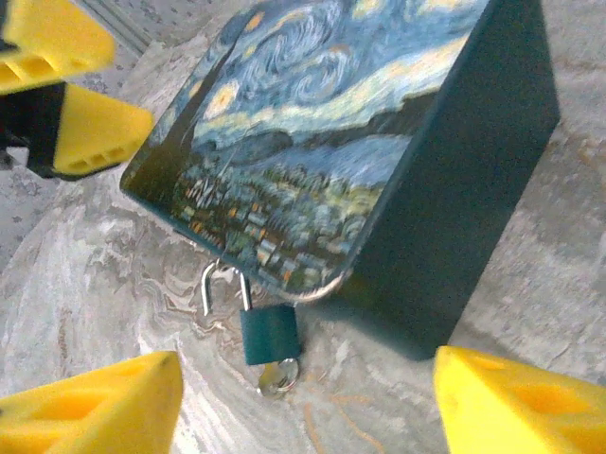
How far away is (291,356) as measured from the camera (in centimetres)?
16.5

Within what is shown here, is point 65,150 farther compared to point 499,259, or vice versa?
point 65,150

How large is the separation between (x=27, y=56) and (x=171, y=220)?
0.087 m

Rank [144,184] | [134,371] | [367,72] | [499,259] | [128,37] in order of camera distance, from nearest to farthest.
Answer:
1. [134,371]
2. [367,72]
3. [499,259]
4. [144,184]
5. [128,37]

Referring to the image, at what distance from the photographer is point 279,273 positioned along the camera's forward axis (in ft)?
0.315

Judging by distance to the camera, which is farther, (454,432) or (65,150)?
(65,150)

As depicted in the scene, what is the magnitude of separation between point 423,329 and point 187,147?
0.415ft

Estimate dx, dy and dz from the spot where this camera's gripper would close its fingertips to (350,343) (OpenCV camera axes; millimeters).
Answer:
(19, 14, 65)

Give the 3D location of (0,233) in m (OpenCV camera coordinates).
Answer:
(-0.502, 0.009, 0.605)

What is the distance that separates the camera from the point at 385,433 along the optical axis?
0.133 metres

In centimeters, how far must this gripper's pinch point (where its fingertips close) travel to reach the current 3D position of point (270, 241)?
3.5

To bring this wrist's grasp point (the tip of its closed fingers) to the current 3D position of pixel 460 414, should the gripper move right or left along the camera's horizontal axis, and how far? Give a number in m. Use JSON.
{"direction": "right", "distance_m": 0.034}

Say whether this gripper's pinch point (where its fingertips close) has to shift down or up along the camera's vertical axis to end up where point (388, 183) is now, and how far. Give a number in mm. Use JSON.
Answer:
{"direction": "up", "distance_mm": 46}

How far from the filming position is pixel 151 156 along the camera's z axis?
0.193 meters

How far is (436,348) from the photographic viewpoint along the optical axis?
0.430 feet

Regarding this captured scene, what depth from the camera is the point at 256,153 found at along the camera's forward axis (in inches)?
5.12

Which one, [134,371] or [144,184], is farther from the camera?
[144,184]

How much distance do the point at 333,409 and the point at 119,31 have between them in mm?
823

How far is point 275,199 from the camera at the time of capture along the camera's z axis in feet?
0.365

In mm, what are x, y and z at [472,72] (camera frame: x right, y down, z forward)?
(44, -41, 97)

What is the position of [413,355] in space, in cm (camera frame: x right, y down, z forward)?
(3.8, 4.5, 12.9)

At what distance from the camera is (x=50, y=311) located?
14.72 inches

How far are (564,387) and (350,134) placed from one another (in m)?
0.076

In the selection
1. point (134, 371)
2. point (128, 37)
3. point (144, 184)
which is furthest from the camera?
point (128, 37)

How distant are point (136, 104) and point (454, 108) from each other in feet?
1.857

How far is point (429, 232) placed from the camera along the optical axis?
10.4 centimetres
